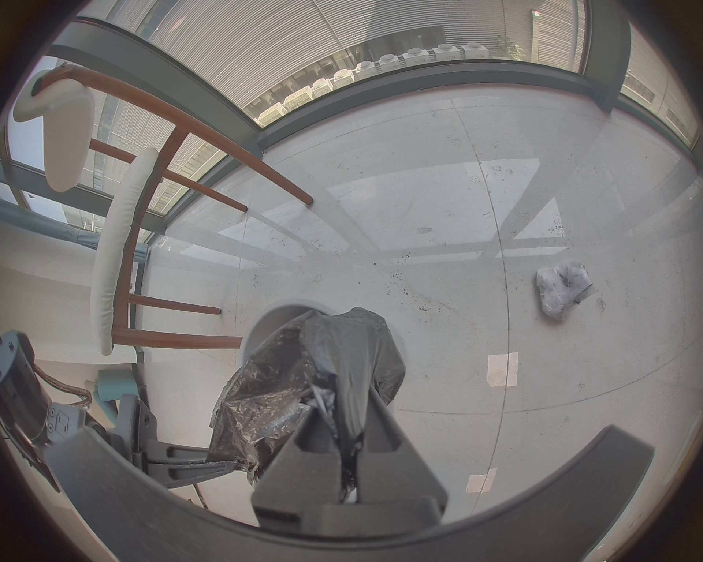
<question>Let me know the depth of the spot at pixel 446,325.
[a] 0.355 m
[b] 0.229 m</question>
<answer>a</answer>
<question>Let me know the depth of the spot at pixel 491,418.
[a] 0.277 m
[b] 0.413 m
[c] 0.186 m</question>
<answer>a</answer>
<question>Let me know the depth of the spot at pixel 259,120.
[a] 0.312 m
[b] 0.637 m</question>
<answer>b</answer>
